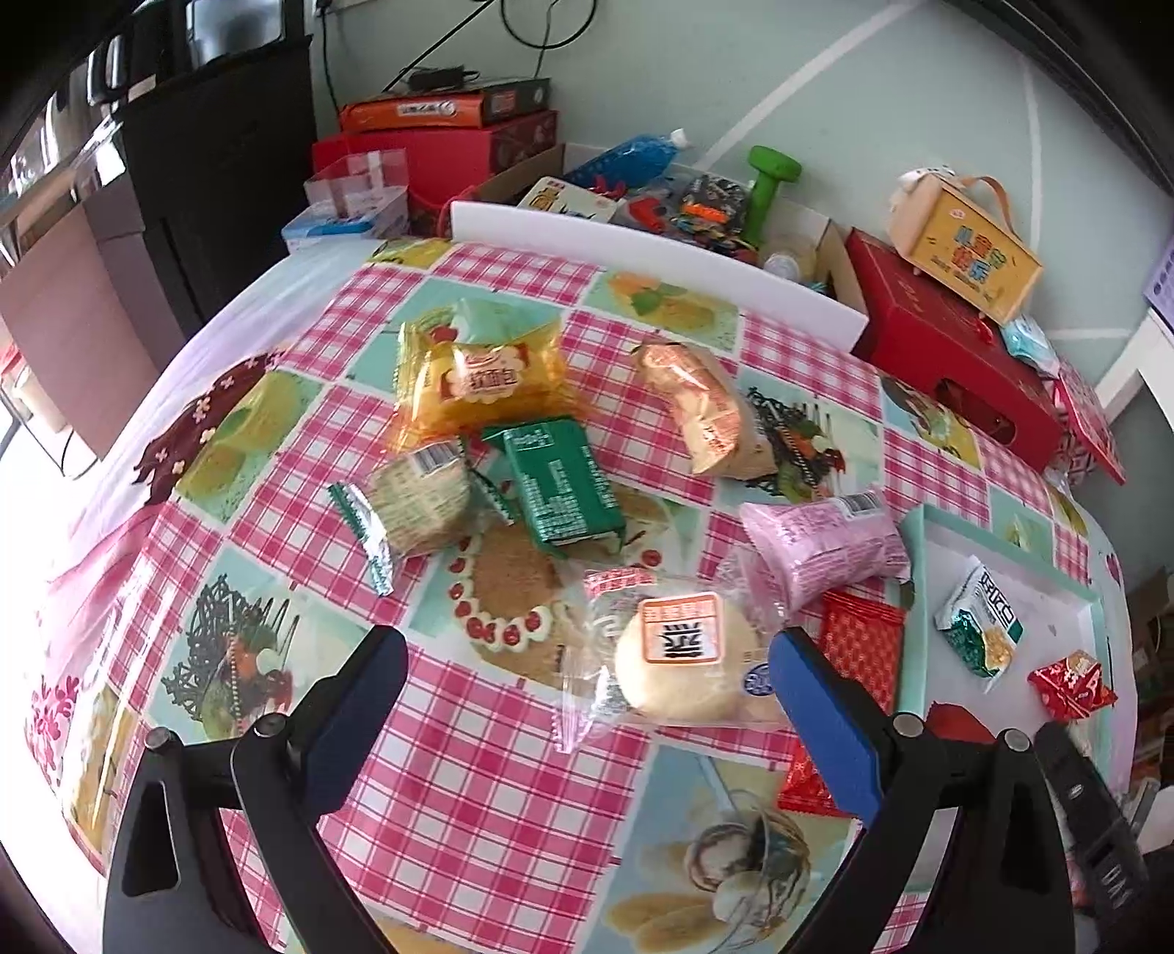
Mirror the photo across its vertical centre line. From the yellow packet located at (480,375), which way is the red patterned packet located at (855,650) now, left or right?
Left.

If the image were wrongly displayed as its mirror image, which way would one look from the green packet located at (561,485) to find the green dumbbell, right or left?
Left.

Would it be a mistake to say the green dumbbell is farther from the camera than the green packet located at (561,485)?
No.

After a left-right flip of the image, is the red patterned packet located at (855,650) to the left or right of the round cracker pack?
Left.

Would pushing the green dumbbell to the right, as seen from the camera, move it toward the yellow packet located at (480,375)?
No.

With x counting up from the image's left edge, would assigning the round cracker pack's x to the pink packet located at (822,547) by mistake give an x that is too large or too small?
Too small.

